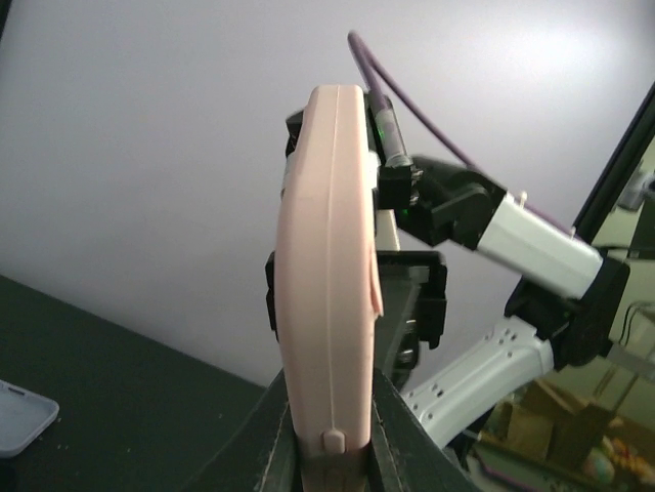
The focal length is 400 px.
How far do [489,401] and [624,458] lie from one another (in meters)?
3.02

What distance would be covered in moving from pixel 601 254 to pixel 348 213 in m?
0.47

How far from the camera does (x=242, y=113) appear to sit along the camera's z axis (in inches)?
25.59

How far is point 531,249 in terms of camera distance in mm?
374

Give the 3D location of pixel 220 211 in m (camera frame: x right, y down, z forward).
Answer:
(-0.182, -0.063, 0.676)

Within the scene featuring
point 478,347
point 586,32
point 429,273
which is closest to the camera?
point 429,273

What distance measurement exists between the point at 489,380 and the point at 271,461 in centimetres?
42.7

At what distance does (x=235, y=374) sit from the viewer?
0.67 meters

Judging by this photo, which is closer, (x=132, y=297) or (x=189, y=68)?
(x=189, y=68)

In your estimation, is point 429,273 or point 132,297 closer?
point 429,273

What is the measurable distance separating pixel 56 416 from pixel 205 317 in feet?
0.94

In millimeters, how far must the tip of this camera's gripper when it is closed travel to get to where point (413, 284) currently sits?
130

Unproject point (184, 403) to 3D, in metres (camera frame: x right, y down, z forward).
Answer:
(-0.199, 0.213, 0.551)

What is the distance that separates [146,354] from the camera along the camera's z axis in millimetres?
614

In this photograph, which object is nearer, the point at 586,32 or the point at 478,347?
the point at 478,347

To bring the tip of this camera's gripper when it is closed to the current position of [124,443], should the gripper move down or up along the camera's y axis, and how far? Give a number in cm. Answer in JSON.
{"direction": "down", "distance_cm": 18.5}

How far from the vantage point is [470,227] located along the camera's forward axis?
0.32 m

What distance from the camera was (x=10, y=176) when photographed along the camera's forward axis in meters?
0.66

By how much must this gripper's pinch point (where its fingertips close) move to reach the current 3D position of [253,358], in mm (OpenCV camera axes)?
(-135, 162, 622)

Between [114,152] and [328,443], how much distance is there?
719mm

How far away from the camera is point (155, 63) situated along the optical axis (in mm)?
635

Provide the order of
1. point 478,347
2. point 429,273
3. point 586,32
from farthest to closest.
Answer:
point 586,32, point 478,347, point 429,273

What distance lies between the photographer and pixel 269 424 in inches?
2.55

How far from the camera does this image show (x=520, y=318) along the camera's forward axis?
46.4cm

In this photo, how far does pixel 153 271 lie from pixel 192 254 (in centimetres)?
7.6

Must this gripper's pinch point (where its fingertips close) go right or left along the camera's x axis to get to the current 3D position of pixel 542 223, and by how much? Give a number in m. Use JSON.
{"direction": "right", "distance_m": 0.200}

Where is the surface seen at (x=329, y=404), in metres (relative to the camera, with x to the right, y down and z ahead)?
(0.000, 0.023, 0.061)
